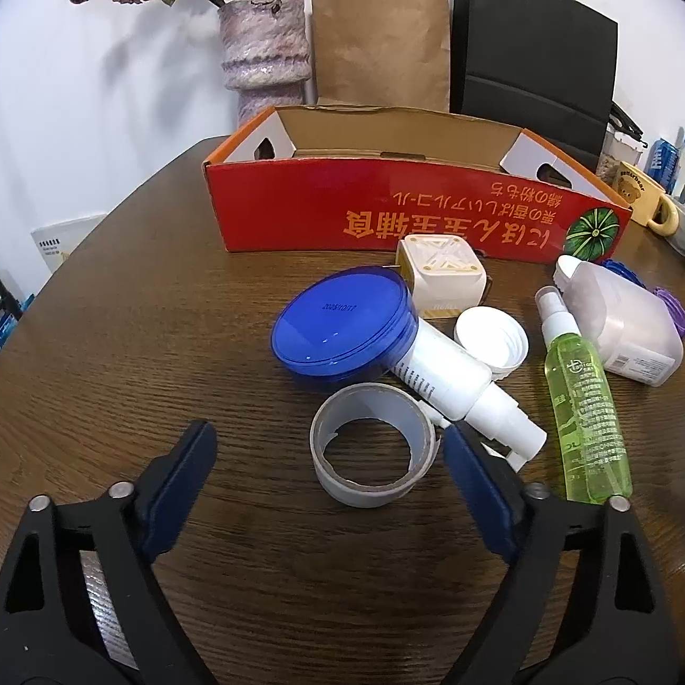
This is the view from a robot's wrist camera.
[request] Please tell me the depth of the white cap near 496,414 as seen from the camera. [centimetres]
[reply] 11.4 cm.
[request] Is the width of the blue round lid above 3 cm? (Y/N)
[reply] Y.
[request] Pick the farther one: the red cardboard box or the blue round lid.
[reply] The red cardboard box.
